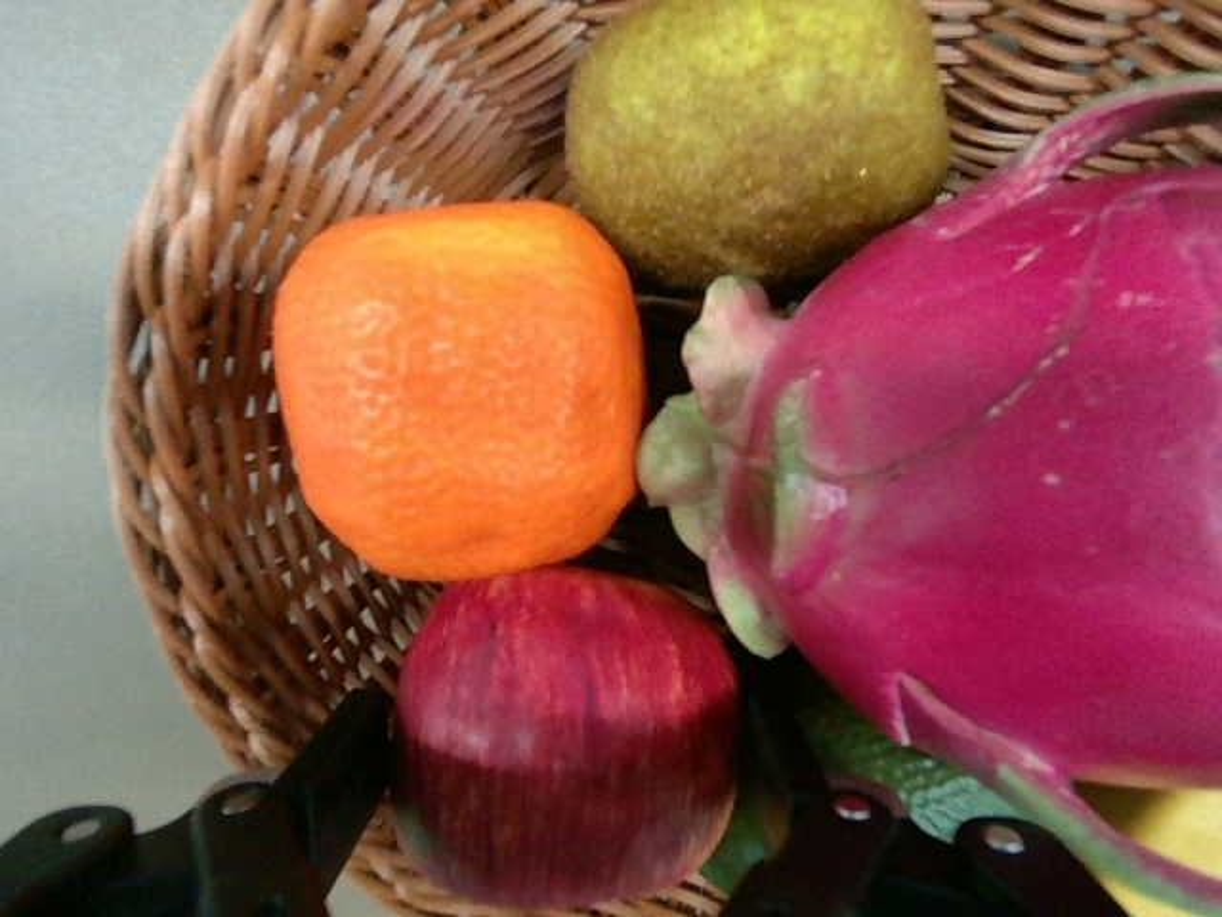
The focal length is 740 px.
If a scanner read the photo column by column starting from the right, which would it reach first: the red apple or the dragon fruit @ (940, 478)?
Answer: the dragon fruit
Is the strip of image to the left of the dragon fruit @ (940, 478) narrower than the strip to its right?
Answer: no
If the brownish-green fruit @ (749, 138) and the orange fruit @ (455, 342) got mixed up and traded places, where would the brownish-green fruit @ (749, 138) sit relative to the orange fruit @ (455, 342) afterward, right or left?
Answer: left
